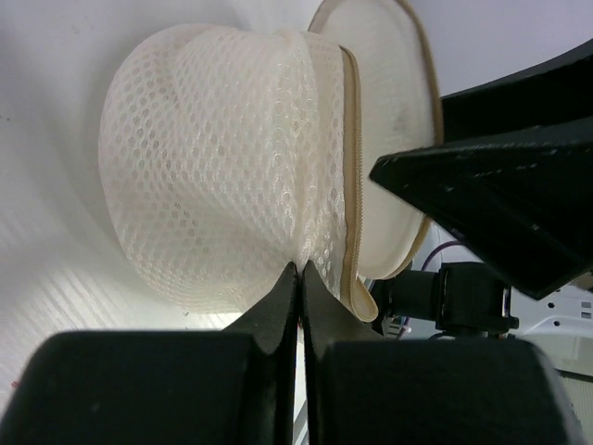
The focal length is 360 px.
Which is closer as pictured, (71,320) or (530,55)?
(71,320)

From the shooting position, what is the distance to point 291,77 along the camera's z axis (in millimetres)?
132

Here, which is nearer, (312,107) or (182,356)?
(182,356)

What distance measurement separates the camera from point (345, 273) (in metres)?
0.143

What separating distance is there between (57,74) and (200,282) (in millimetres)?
102

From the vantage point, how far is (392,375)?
32 millimetres

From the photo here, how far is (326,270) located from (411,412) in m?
0.111

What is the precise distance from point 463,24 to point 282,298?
58.1cm

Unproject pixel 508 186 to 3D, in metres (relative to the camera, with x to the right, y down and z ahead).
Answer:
(0.074, -0.013, 0.130)

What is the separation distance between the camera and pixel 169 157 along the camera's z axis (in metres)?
0.140

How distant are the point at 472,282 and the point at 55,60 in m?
0.411

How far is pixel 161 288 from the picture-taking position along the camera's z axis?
0.167 m

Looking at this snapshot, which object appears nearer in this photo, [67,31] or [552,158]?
[552,158]

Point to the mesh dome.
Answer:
[213, 158]

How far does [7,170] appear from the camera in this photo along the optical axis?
5.16 inches

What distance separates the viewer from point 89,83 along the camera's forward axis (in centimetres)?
15.4

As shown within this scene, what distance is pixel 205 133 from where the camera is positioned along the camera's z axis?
0.443ft

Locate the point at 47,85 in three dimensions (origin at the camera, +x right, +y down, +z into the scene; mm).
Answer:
(-100, -54, 141)
